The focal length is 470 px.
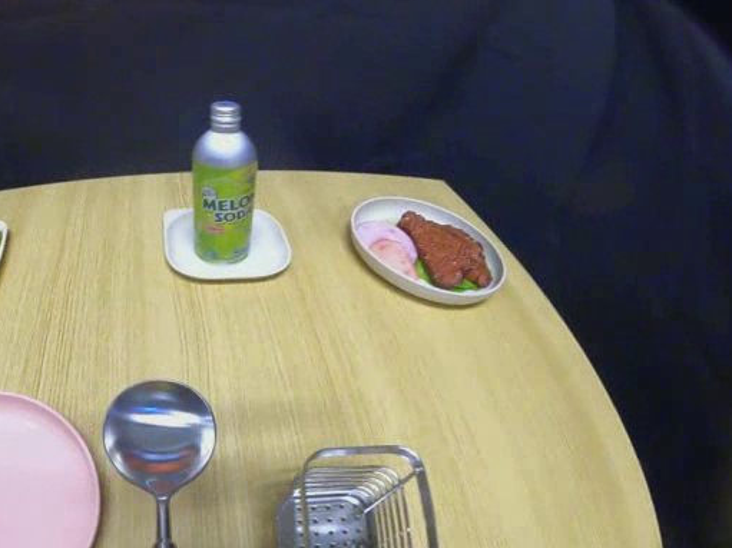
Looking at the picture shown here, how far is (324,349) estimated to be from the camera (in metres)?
0.425

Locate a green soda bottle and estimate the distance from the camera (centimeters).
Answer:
[225,189], 41.8 centimeters

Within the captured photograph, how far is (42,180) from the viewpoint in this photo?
2.086 ft

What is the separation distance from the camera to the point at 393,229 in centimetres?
59.2

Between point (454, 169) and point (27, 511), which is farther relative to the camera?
point (454, 169)

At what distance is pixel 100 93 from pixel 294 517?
67.4cm

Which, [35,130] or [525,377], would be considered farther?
[35,130]

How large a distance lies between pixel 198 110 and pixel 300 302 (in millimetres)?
412

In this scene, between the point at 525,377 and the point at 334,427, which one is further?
the point at 525,377

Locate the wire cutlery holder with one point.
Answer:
(358,527)

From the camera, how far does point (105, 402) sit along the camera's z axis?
12.42 inches

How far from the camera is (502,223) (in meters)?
1.016

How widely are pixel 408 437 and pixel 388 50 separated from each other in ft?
2.084

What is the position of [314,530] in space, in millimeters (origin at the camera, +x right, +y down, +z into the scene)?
(-21, 192, 270)

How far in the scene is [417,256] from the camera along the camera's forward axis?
1.856ft

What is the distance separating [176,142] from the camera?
26.85 inches

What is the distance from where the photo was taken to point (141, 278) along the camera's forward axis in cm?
45.0

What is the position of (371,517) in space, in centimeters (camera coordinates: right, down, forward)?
(1.7, 18.9, 29.1)

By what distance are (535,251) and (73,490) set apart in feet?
3.507

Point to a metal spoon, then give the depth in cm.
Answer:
(161,434), 13.4 cm

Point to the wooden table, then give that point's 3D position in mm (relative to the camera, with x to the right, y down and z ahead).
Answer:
(244, 341), at (-110, 70, 410)
